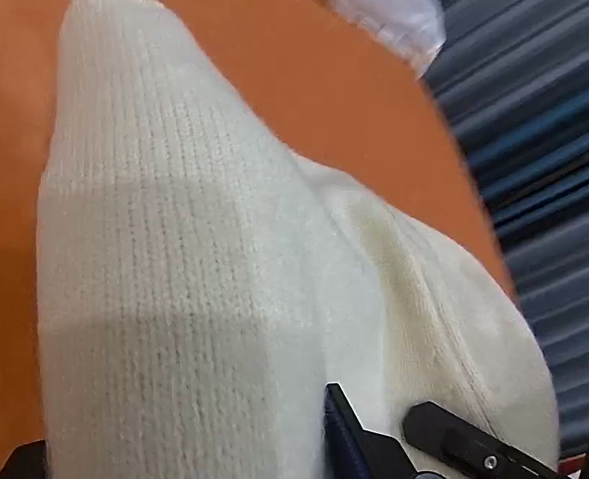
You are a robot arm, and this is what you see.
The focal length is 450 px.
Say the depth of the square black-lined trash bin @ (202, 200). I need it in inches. No square black-lined trash bin in this image.
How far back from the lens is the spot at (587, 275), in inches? 47.1 inches.
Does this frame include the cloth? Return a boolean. True
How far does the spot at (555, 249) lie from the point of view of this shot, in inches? 51.2 inches.
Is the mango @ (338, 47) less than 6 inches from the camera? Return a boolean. Mango not found.
